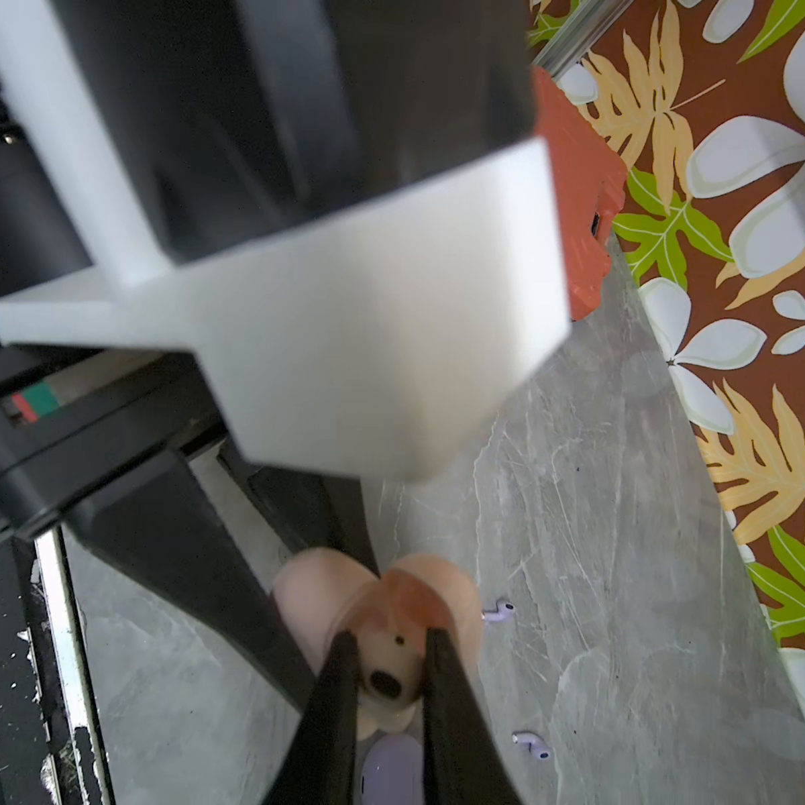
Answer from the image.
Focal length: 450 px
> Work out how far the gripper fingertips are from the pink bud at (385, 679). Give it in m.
The fingertips are 0.004 meters from the pink bud at (385, 679).
